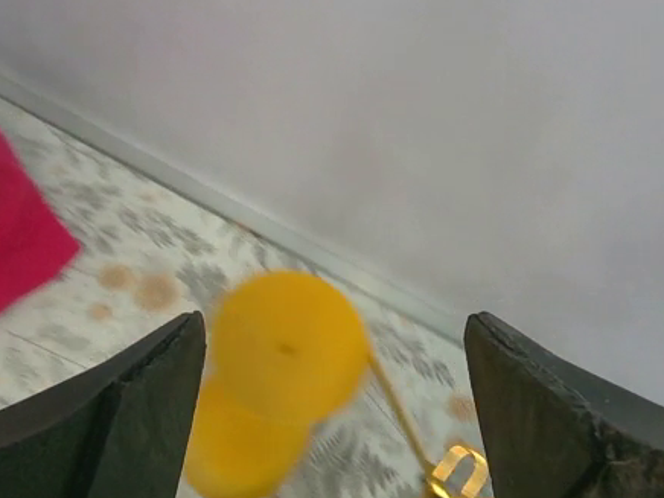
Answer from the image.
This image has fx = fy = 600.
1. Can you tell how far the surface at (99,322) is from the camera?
21.6 inches
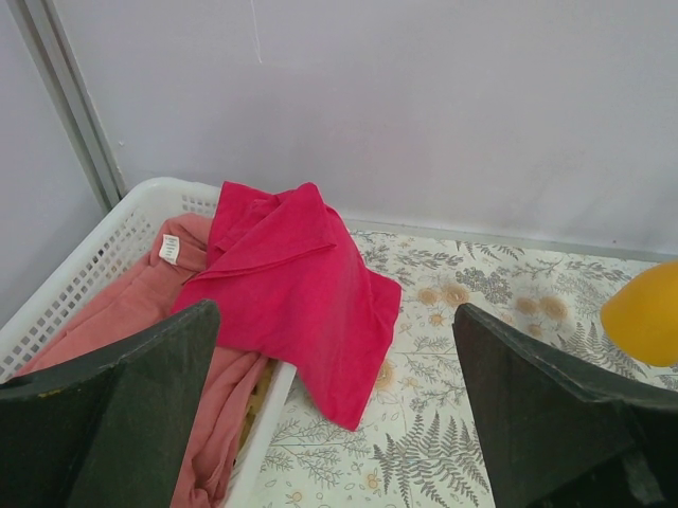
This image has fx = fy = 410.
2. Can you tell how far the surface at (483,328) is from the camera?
4.7 inches
